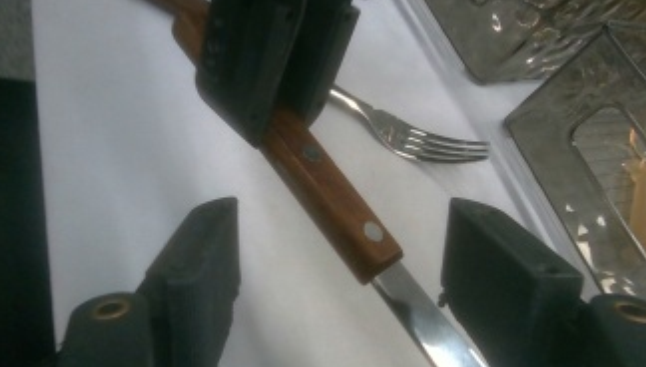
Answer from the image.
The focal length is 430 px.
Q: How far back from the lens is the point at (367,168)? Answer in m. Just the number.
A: 0.220
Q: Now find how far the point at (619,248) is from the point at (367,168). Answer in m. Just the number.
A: 0.133
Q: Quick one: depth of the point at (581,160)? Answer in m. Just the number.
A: 0.236
